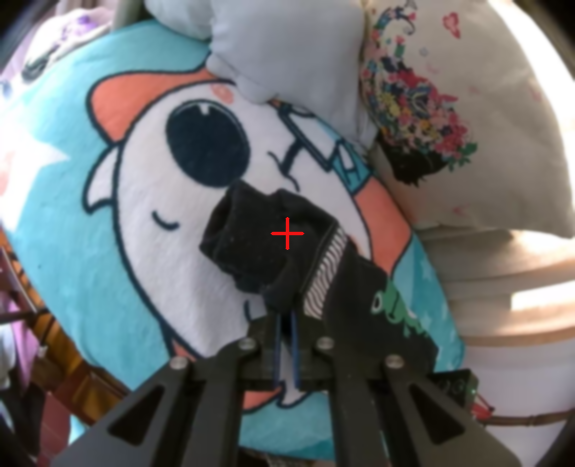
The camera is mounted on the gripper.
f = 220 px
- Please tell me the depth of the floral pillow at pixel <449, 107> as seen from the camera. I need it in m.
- It's about 0.140m away.
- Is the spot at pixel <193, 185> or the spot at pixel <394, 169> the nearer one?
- Looks like the spot at pixel <193, 185>.
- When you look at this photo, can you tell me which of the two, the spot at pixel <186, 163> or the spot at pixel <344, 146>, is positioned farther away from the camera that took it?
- The spot at pixel <344, 146> is further away.
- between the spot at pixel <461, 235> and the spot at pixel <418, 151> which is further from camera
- The spot at pixel <461, 235> is deeper.
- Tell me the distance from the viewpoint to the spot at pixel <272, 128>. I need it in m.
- I'd say 0.234m.
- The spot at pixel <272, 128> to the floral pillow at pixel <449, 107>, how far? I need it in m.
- I'd say 0.198m.
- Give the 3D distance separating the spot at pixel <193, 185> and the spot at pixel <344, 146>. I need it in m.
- They're about 0.215m apart.
